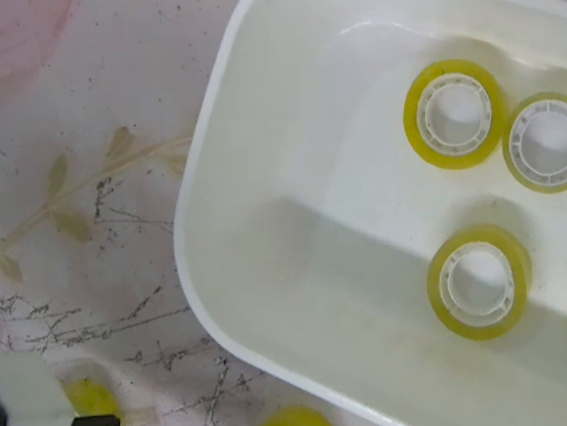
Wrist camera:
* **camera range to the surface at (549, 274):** 10.3 in
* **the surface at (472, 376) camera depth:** 10.8 in
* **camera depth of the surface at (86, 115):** 14.7 in
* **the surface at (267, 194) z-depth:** 12.5 in
